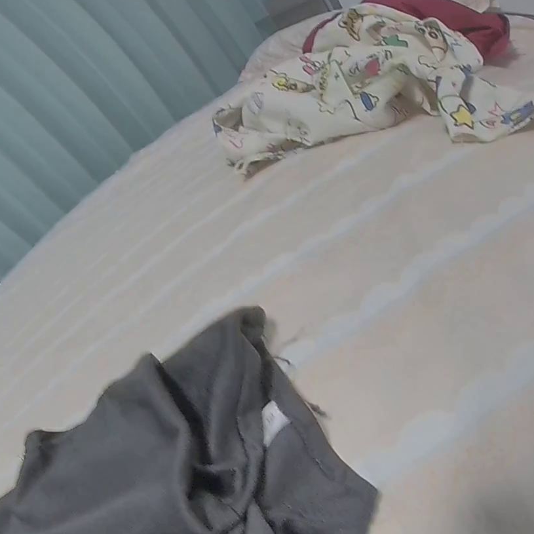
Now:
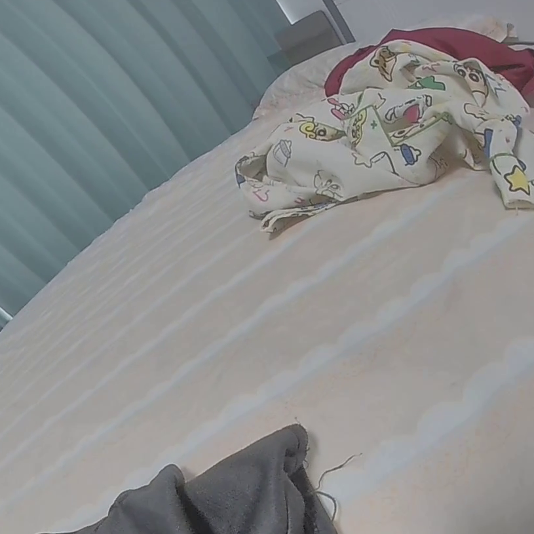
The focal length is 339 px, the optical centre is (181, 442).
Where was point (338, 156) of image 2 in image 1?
[305, 105]
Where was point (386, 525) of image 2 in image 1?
[334, 375]
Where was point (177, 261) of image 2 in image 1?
[161, 208]
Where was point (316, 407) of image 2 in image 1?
[276, 299]
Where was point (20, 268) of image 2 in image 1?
[9, 235]
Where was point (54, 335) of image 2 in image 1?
[44, 287]
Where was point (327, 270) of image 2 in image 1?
[291, 200]
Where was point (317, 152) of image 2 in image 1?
[286, 102]
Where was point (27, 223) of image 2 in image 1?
[14, 188]
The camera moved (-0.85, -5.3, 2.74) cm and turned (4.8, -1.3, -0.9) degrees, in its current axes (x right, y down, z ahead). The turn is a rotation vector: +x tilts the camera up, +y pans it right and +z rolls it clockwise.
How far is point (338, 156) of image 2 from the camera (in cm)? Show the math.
Same point in image 1: (305, 105)
Lens distortion: too large to triangulate
Depth by eye ≈ 24.0 cm
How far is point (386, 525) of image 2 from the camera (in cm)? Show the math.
Same point in image 1: (334, 375)
Lens distortion: too large to triangulate
Depth by eye ≈ 12.8 cm
